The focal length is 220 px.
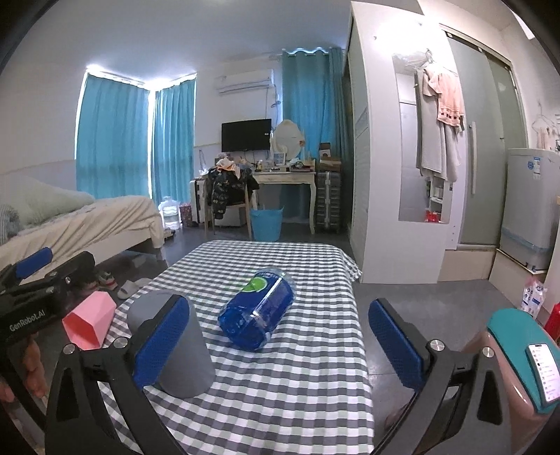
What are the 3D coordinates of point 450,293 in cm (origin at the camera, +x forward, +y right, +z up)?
(109.5, 116.2, -39.8)

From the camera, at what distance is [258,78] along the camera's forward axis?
2.437 meters

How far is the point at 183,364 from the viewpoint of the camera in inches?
5.87

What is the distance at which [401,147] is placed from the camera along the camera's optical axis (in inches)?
41.61

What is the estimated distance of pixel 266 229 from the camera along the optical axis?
2.162m

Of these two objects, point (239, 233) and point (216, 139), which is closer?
point (239, 233)

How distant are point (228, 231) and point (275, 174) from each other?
0.889 meters

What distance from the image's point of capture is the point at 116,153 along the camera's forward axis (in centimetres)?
244.3

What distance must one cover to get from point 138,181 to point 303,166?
2.721 m

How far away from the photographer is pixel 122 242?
1.267 metres

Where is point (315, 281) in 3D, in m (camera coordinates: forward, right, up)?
(0.400, 0.068, -0.089)

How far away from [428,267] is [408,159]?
74.1 centimetres

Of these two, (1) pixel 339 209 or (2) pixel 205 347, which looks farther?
(1) pixel 339 209

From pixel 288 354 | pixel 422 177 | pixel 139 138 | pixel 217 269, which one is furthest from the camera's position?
pixel 139 138

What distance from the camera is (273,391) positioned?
0.581 feet

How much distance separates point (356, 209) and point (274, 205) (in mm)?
1334

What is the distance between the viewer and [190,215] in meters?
2.871

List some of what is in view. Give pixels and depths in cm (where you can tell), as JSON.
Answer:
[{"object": "phone", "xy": [544, 373]}, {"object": "blue plastic-wrapped pack", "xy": [258, 309], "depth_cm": 22.8}]
